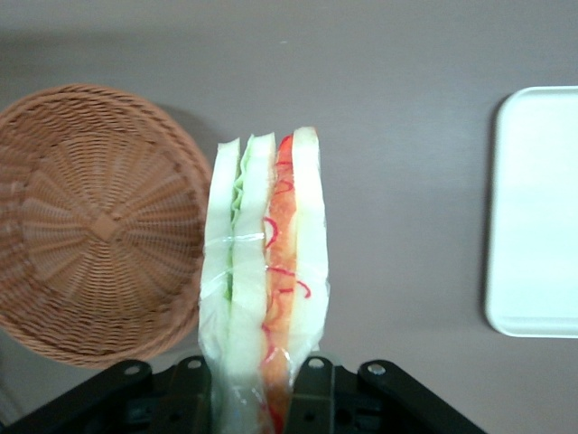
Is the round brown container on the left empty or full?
It is empty
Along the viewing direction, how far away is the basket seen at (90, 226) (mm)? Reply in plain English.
The camera is separated from the basket seen at (90, 226) by 395 mm.
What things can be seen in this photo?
A round woven basket, a wrapped sandwich, a white tray and a black gripper are on or above a grey surface.
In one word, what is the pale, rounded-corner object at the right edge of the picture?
Tray
